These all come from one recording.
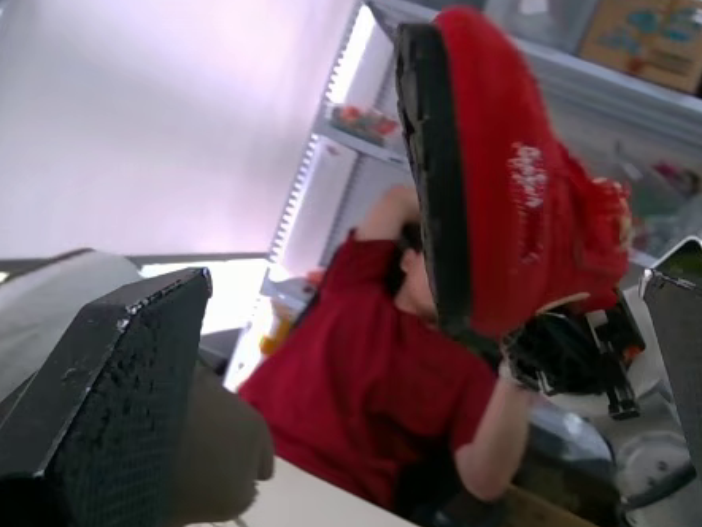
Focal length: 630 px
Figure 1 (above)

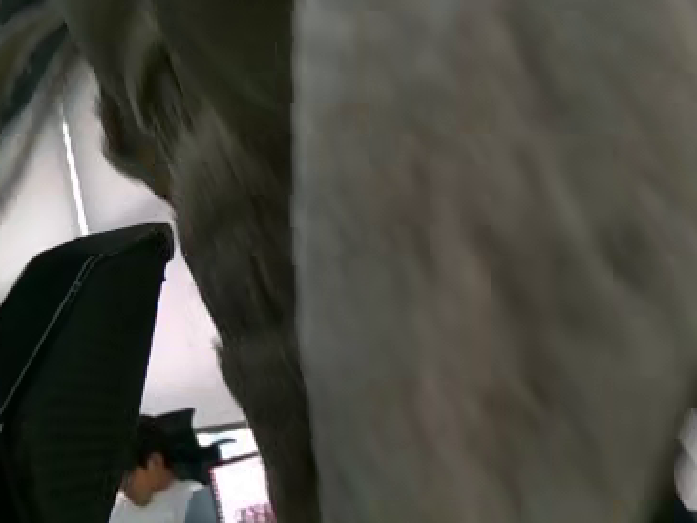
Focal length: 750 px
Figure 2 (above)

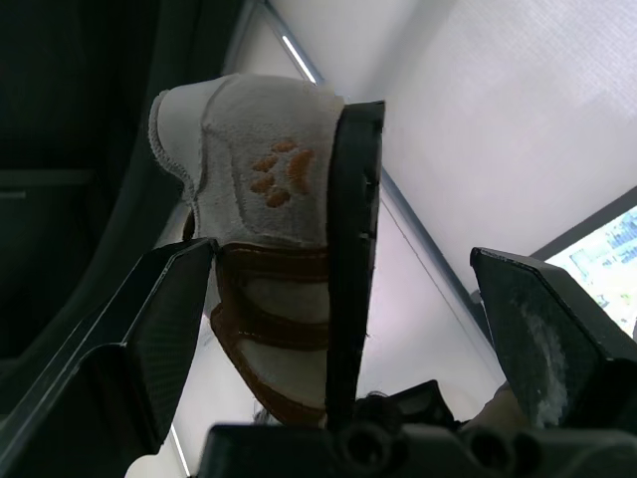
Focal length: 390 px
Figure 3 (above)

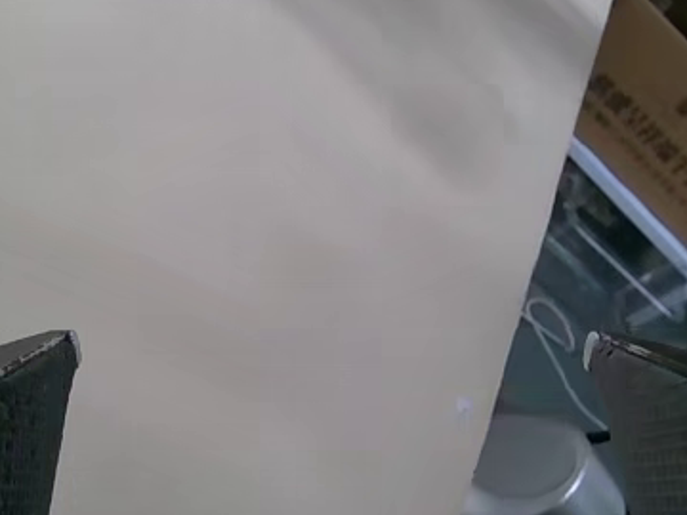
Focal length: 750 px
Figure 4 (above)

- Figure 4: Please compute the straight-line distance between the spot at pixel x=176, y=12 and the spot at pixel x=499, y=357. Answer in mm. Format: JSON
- {"estimate_mm": 121}
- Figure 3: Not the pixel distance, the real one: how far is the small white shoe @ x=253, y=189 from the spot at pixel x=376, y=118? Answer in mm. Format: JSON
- {"estimate_mm": 34}
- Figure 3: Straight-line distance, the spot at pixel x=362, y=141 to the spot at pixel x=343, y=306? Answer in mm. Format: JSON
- {"estimate_mm": 36}
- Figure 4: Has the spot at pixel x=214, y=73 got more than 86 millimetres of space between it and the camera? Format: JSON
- {"estimate": true}
